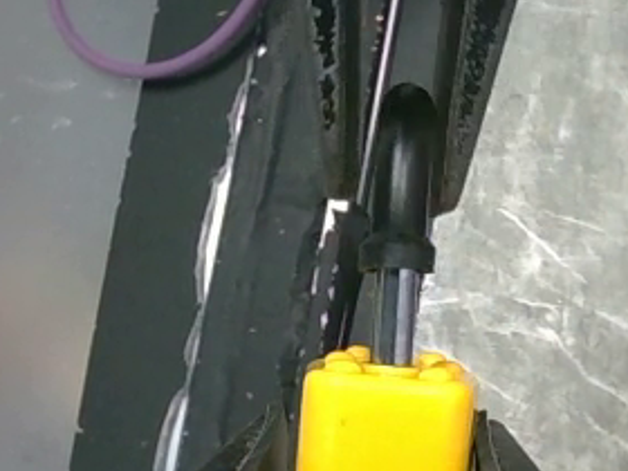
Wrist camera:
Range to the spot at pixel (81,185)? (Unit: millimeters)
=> Around 466 millimeters
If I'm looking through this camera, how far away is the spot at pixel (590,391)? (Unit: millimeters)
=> Around 380 millimeters
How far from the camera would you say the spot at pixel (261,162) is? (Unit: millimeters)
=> Around 444 millimeters
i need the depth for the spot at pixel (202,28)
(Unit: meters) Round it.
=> Around 0.47 meters
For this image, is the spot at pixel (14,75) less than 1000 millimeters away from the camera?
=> Yes
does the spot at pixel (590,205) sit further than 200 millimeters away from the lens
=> Yes
